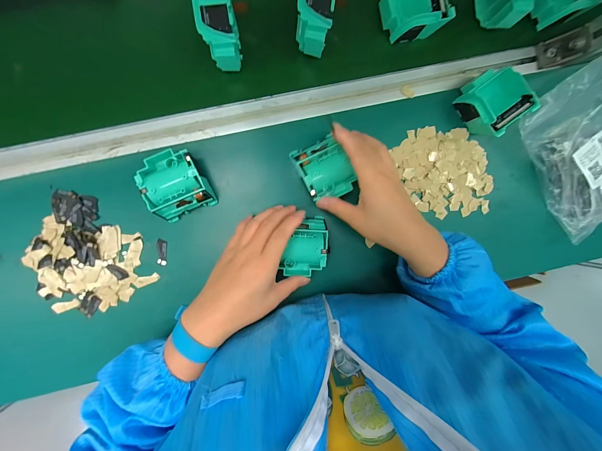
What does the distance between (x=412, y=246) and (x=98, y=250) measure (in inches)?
15.82

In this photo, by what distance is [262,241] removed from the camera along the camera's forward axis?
30.4 centimetres

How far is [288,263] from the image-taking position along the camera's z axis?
1.145 ft

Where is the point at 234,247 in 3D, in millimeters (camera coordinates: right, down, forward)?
(-79, 26, 312)

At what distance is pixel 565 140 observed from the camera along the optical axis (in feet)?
1.178

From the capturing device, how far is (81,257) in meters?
0.354

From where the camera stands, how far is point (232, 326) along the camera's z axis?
279 millimetres

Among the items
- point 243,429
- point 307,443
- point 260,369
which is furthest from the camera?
point 260,369

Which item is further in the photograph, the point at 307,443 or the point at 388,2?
the point at 388,2

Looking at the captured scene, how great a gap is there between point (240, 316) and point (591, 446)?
276 mm

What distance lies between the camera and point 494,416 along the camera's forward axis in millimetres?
192

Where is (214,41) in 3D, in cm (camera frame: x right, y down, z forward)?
(-9.8, -20.8, 29.8)

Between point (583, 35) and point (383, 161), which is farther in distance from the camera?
point (583, 35)

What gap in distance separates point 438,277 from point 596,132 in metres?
0.307

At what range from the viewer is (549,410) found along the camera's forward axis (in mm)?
190

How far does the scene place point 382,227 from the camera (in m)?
0.297

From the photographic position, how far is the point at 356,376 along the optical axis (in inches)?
8.83

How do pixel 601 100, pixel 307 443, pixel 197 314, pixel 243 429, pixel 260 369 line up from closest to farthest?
1. pixel 307 443
2. pixel 243 429
3. pixel 260 369
4. pixel 197 314
5. pixel 601 100

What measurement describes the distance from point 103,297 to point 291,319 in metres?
0.274

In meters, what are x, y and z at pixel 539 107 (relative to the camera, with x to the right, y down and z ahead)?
(0.314, -0.155, 0.348)

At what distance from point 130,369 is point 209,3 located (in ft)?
1.337

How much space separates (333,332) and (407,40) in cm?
39.7
